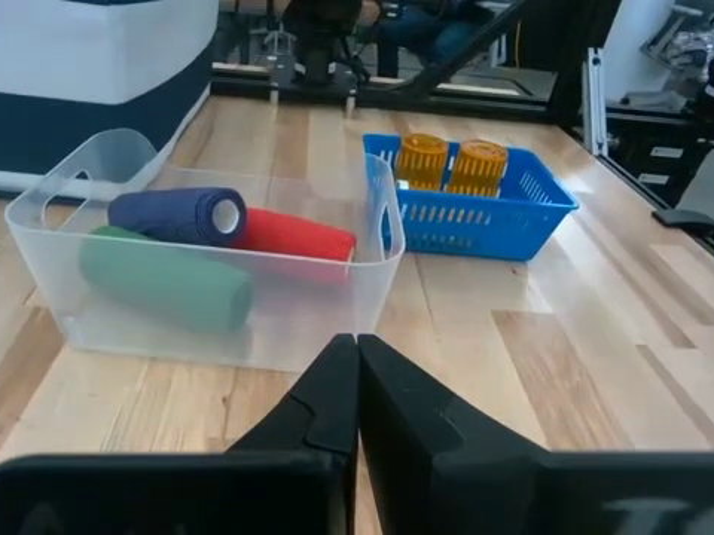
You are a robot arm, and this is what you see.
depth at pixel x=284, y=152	52.9 centimetres
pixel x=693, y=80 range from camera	73.9 centimetres
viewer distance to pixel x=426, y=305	33.4 centimetres
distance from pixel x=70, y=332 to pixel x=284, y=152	33.5 centimetres
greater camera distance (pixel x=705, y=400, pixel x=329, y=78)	pixel x=329, y=78
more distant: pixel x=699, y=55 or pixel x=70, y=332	pixel x=699, y=55
